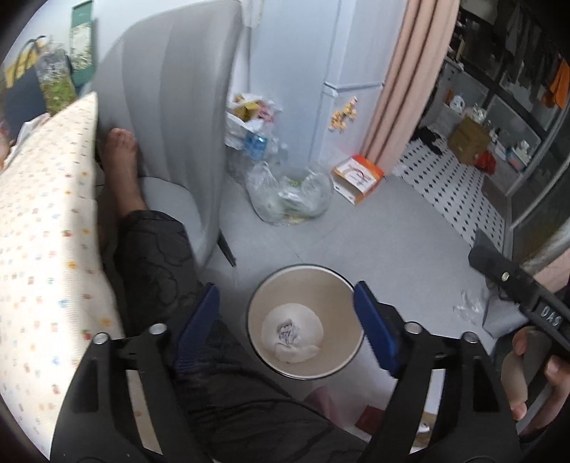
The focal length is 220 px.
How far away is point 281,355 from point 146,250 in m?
0.453

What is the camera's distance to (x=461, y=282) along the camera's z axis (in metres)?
0.932

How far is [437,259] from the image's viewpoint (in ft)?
3.281

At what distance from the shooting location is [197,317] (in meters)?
0.077

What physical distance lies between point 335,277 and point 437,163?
1795 mm

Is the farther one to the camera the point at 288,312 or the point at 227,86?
the point at 288,312

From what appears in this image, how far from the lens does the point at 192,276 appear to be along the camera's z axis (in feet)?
1.119

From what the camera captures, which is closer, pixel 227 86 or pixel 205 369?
pixel 205 369

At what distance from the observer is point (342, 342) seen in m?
0.452

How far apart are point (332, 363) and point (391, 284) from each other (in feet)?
2.110

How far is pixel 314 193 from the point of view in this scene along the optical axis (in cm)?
86.7

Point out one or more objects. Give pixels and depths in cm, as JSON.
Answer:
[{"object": "round trash bin", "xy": [342, 303], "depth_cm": 48.4}, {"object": "crumpled white paper", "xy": [292, 338], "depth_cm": 57.3}]

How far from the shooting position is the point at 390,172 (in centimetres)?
121.1

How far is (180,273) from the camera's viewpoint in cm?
32.6

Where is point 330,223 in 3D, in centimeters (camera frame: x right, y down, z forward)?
(22.0, -2.1, 104.5)

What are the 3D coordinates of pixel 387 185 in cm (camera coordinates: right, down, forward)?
(64.4, -27.2, 125.8)

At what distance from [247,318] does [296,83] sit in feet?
2.858

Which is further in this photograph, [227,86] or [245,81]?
[245,81]
